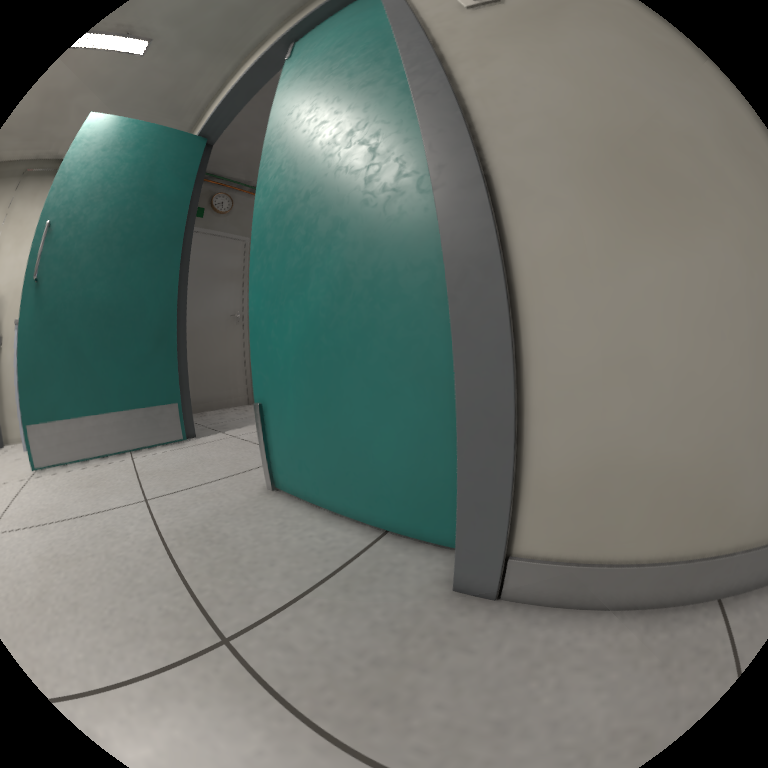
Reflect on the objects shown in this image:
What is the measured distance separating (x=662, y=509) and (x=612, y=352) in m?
0.186

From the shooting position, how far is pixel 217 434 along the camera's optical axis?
143.9 cm

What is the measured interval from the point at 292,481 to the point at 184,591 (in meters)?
0.394

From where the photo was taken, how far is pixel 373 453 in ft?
1.583

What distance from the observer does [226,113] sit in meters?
0.968

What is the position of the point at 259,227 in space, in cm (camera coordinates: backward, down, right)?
(-65.3, -44.8, -35.7)

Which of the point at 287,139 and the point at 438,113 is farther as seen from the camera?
the point at 287,139

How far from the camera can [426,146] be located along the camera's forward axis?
26.9 centimetres

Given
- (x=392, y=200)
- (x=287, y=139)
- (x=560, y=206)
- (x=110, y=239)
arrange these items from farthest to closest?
1. (x=110, y=239)
2. (x=287, y=139)
3. (x=392, y=200)
4. (x=560, y=206)

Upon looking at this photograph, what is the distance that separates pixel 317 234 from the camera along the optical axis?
517 millimetres

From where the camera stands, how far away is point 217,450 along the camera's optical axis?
1.101 m

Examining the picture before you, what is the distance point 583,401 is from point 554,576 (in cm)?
21.5

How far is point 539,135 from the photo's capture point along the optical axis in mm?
196

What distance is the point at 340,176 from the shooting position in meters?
0.469

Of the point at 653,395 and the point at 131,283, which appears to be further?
the point at 131,283

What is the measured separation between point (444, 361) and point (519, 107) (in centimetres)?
38.6

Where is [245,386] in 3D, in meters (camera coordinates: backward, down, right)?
(-2.888, 0.028, -1.572)

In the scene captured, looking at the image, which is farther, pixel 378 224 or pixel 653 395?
pixel 378 224

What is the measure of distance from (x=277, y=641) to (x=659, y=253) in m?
0.605

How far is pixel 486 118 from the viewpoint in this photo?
0.226m

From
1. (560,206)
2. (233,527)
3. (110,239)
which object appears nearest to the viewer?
(560,206)

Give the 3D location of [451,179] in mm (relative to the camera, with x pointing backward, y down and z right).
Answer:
(-260, -242, 80)

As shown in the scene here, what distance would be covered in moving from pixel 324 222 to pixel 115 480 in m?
1.110
